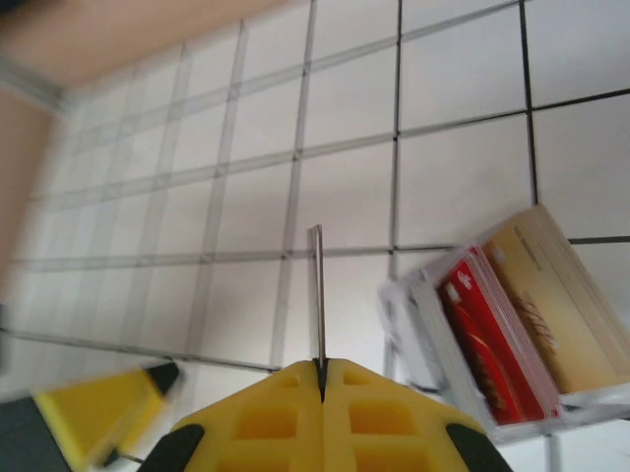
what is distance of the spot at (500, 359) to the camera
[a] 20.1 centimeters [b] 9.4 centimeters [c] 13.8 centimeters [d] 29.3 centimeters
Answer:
a
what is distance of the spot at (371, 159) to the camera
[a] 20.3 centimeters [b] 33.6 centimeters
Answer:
b
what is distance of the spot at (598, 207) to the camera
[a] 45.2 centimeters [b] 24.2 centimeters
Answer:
b
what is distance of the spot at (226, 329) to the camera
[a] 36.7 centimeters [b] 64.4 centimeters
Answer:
a
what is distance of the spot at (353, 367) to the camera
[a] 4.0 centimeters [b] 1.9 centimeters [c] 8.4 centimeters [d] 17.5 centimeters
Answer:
c
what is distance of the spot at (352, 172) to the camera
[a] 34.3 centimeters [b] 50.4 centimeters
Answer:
a
